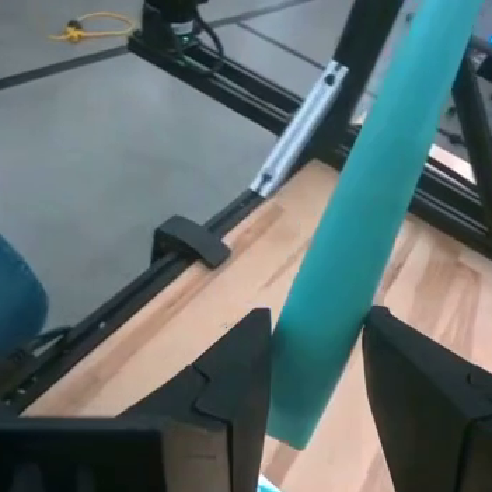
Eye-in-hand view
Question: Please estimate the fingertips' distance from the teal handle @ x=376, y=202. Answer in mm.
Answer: 32 mm from the fingertips.

